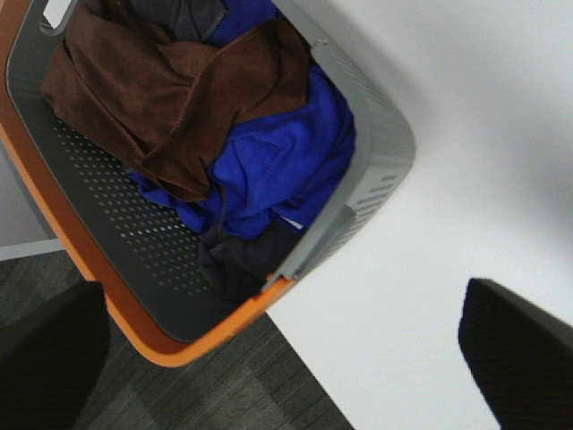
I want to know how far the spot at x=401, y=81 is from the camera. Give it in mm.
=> 438 mm
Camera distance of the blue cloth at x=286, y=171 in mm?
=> 399 mm
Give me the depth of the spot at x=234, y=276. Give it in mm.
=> 442 mm
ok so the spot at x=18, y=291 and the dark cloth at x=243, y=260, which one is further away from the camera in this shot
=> the spot at x=18, y=291
